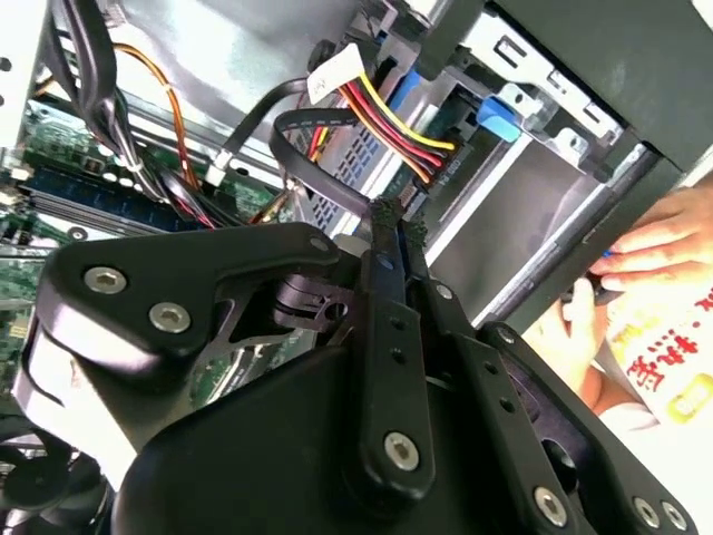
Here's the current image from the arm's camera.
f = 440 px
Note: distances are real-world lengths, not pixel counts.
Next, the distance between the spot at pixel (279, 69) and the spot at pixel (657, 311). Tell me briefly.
I get 22.5 in.
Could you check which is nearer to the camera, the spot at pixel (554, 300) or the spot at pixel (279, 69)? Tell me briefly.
The spot at pixel (554, 300), by the look of it.
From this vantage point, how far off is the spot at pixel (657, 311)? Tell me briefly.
That's 22.8 in.
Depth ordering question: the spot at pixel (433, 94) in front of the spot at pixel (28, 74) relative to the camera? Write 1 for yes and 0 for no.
0
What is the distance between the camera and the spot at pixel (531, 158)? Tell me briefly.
Around 9.4 in.
